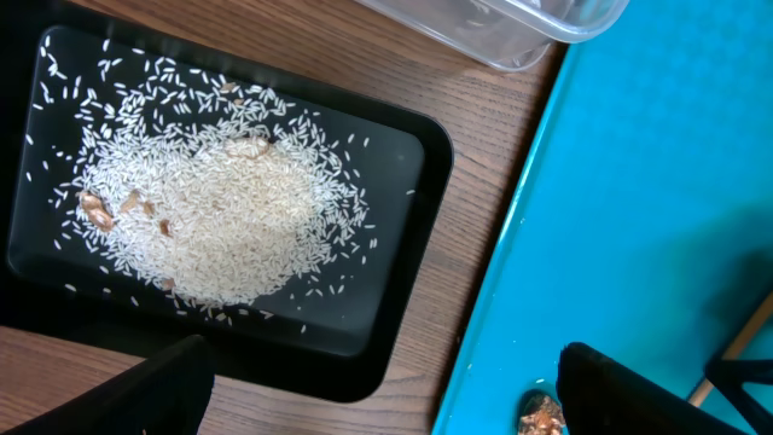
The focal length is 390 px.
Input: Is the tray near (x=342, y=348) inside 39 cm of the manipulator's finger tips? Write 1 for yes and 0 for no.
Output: 1
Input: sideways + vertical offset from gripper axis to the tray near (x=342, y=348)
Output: left by 3.2 cm, then down by 13.7 cm
